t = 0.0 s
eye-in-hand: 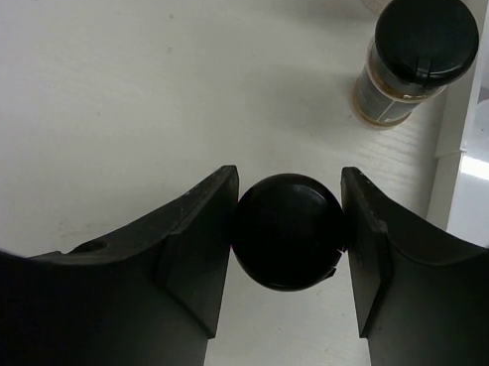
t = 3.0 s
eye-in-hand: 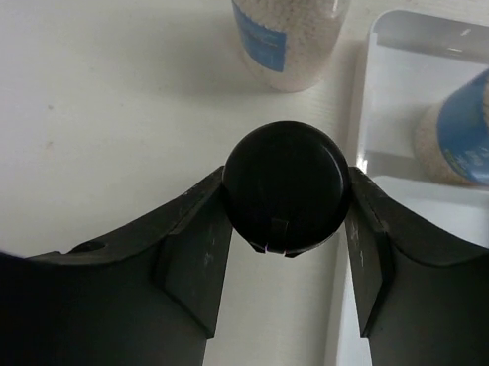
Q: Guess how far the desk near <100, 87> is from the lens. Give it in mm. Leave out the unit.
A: 251
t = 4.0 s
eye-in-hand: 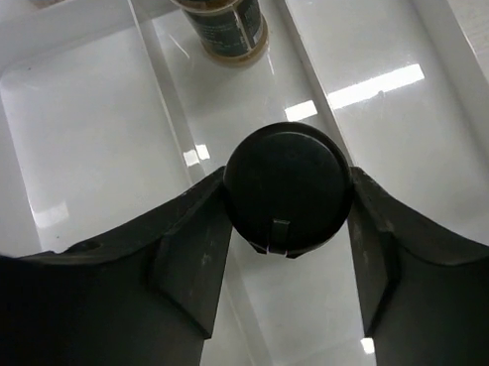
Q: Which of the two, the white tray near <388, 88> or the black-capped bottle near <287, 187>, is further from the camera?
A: white tray
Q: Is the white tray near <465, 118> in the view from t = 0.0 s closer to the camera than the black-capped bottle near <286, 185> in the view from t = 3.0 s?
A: nope
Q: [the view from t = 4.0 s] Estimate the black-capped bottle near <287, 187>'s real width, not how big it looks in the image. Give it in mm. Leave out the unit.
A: 40
